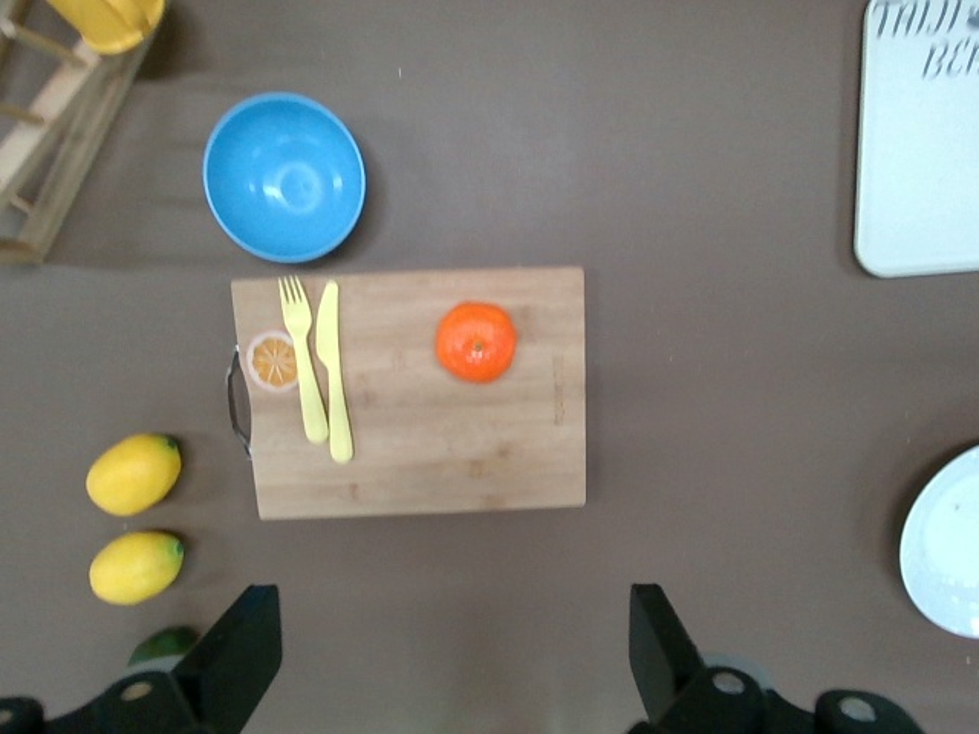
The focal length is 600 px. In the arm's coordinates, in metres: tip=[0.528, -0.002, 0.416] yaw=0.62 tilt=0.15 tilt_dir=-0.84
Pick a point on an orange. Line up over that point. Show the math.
Orange: pixel (476, 340)
Spot straight below the gripper: (474, 348)
Error right in the image ≈ 0.002 m
Error up in the image ≈ 0.007 m
Image right, in the arm's axes = (cos(yaw), sin(yaw)) = (cos(0.62), sin(0.62)) = (0.814, 0.581)
Image up, in the arm's axes = (-sin(yaw), cos(yaw)) = (-0.581, 0.814)
Move = error right · image right + error up · image up = 0.002 · (0.814, 0.581) + 0.007 · (-0.581, 0.814) = (-0.002, 0.007) m
Target = tip + move = (0.528, -0.002) + (-0.002, 0.007) = (0.526, 0.005) m
Distance to move = √((-0.002)² + 0.007²) = 0.007 m
Lined up before the move (within 0.02 m)? 0.007 < 0.02, so yes
